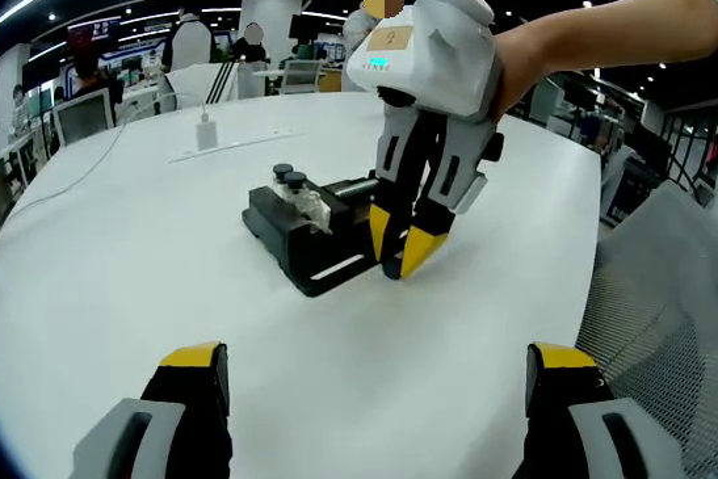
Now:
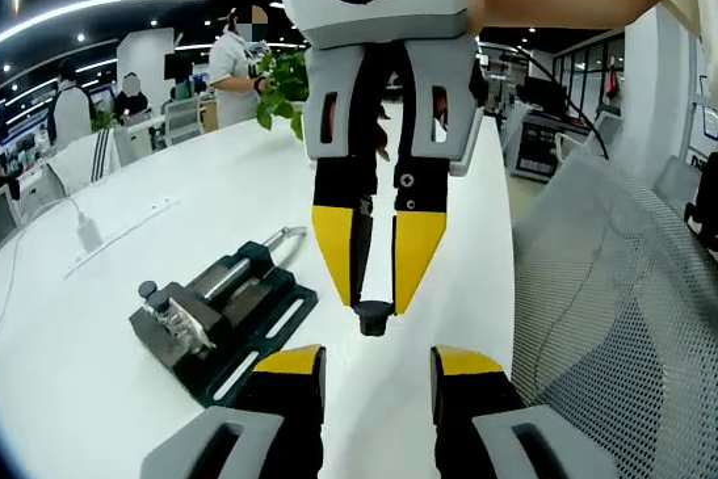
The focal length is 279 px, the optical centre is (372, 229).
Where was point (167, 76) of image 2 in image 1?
[291, 35]
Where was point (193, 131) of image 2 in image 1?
[308, 91]
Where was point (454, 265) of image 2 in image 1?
[545, 250]
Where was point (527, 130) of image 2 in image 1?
[626, 178]
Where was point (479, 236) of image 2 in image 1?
[569, 238]
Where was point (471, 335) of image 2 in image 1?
[549, 305]
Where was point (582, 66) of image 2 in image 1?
[690, 129]
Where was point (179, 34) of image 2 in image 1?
[307, 0]
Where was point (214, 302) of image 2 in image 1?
[343, 199]
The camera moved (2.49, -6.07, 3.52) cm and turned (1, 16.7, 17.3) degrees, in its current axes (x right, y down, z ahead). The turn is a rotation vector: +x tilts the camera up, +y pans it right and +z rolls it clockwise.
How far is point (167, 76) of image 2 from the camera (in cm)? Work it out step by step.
Same point in image 1: (291, 35)
Lens distortion: too large to triangulate
Depth ≈ 259.3 cm
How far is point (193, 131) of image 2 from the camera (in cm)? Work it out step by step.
Same point in image 1: (308, 91)
Lens distortion: too large to triangulate
Depth ≈ 261.4 cm
